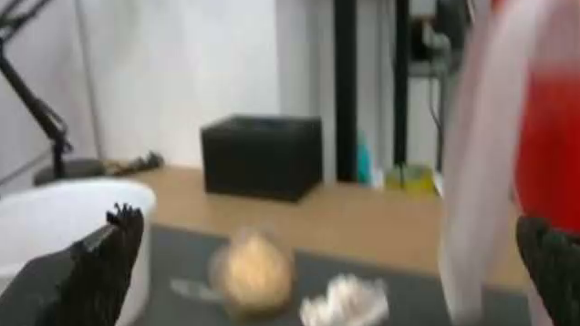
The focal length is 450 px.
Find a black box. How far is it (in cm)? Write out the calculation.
Location: (257, 155)
Endpoints: (202, 155), (322, 160)
Span in pixels = √((322 − 202)² + (160 − 155)²) = 120 px
True span ≈ 22.3 cm
Depth = focal length × true span ÷ span in pixels = 450 × 22.3 ÷ 120 = 83.6 cm
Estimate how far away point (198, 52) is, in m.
0.95
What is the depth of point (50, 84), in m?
1.11
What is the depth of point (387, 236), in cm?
63.6
